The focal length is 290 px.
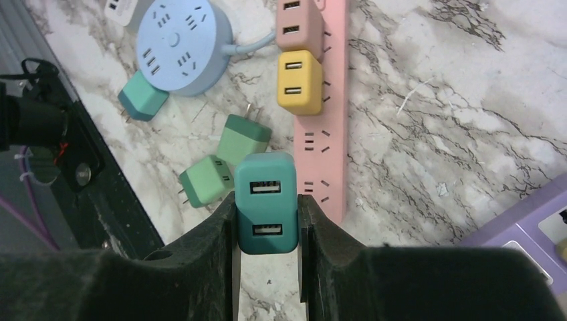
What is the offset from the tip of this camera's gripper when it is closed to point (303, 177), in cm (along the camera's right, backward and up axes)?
(2.3, -10.2, 0.5)

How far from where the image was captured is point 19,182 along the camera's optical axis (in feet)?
1.474

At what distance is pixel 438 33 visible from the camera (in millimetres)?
236

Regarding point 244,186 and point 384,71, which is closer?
point 244,186

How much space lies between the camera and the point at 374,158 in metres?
0.256

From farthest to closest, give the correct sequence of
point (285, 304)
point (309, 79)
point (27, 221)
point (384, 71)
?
1. point (27, 221)
2. point (285, 304)
3. point (384, 71)
4. point (309, 79)

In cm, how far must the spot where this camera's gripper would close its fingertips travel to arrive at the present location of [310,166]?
10.4

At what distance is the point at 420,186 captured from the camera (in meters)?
0.241

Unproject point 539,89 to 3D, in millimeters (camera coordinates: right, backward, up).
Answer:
(188, -212, 54)

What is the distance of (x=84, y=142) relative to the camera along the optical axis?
38.8 centimetres

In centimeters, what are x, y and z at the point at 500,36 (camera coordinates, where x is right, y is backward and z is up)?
(16.6, -22.1, 9.7)

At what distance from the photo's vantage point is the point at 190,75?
0.295 meters

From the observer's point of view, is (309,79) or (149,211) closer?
(309,79)

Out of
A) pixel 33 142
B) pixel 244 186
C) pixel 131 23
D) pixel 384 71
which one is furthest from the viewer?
pixel 33 142

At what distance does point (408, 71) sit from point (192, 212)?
26.3cm

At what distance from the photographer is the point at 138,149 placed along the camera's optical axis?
36.1 centimetres

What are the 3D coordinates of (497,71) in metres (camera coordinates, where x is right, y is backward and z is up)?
(0.164, -0.221, 0.070)

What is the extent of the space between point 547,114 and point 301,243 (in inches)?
9.00

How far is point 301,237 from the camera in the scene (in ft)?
0.307

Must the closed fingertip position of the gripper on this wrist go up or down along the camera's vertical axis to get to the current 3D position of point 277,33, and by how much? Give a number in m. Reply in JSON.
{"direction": "up", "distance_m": 0.112}

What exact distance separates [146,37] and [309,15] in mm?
209

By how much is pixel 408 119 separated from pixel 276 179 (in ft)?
0.569

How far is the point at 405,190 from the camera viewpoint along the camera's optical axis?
24.6 cm

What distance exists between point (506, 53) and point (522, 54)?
10 mm

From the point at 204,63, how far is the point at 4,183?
1.435 feet

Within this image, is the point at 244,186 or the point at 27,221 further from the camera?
the point at 27,221

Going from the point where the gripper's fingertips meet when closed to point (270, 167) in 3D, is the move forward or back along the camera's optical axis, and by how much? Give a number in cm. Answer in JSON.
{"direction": "back", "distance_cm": 3.3}
